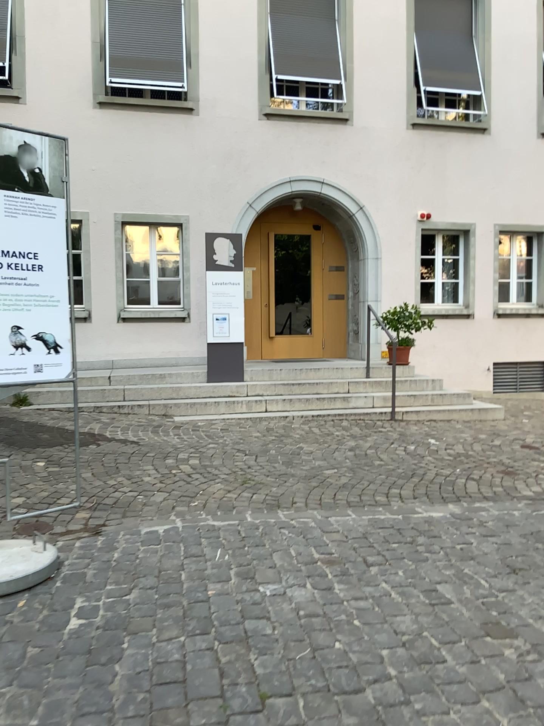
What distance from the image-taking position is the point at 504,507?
14.4 feet

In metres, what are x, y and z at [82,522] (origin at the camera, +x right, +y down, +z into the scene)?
(-1.19, 1.05, 3.82)

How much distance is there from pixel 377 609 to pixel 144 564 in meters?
1.23

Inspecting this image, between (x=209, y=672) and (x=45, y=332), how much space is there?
189 centimetres

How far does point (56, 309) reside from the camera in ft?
10.5

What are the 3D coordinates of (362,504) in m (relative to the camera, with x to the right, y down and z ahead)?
(0.68, 1.10, 4.44)

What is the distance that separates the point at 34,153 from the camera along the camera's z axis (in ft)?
10.2

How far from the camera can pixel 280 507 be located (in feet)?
14.1

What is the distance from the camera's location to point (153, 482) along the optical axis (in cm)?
475

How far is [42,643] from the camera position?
2.35 meters

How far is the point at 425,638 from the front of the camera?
246cm

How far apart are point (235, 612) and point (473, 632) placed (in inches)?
39.8

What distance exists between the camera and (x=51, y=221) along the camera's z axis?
3.19m

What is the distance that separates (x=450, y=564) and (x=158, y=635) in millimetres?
1671

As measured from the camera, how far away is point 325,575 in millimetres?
3092

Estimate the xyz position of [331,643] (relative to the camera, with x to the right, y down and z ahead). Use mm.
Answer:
(240, 1139, 2381)
